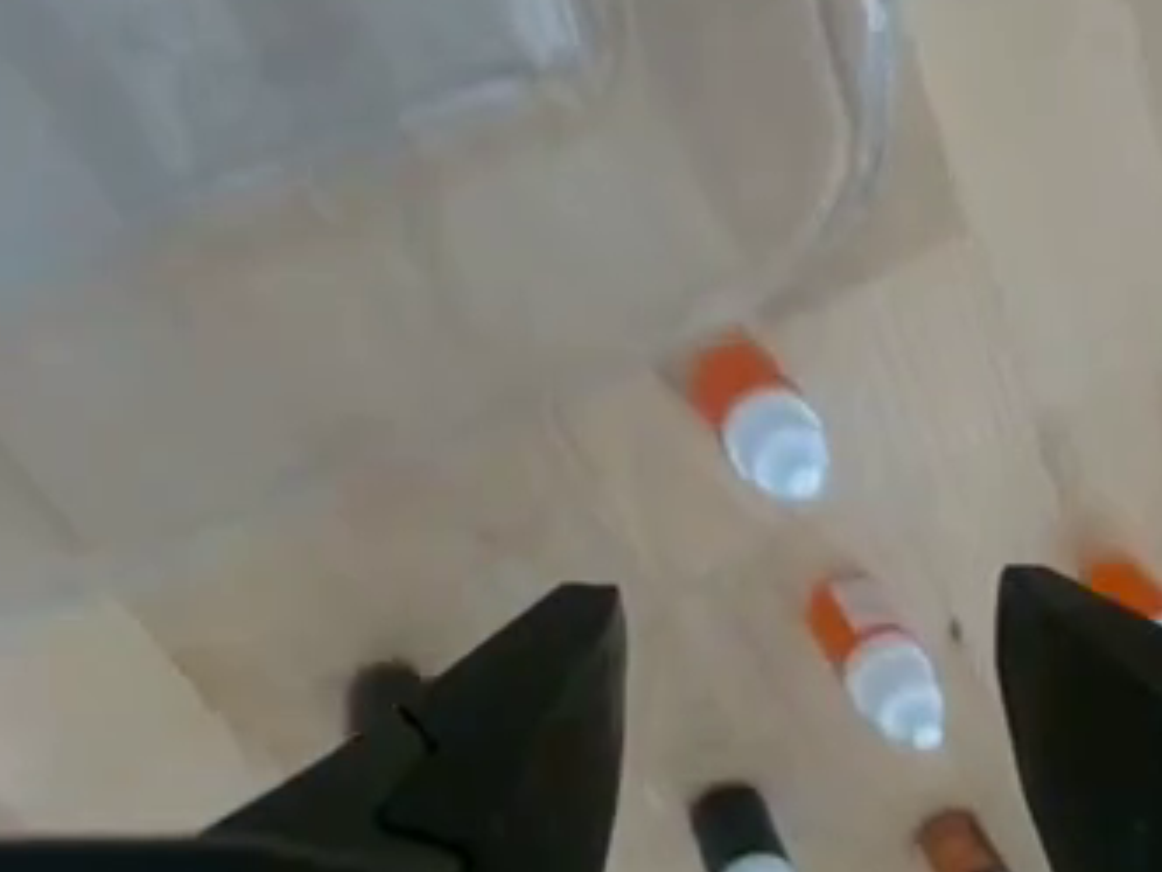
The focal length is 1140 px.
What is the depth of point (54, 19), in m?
0.185
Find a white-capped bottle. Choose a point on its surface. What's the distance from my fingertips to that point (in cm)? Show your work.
Where the fingertips would meet: pixel (813, 609), depth ≈ 10.9 cm
White-capped bottle: pixel (883, 667), depth ≈ 24.4 cm
Ahead = object depth - fingertip depth = 24.4 - 10.9 = 13.5 cm
Right of the fingertips ≈ 2.8 cm
Down from the fingertips ≈ 3.5 cm
Distance = √(ahead² + right² + down²) = √(13.5² + 2.8² + 3.5²) = 14.2 cm
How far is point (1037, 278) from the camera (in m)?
0.246
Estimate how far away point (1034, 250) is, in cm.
24.3
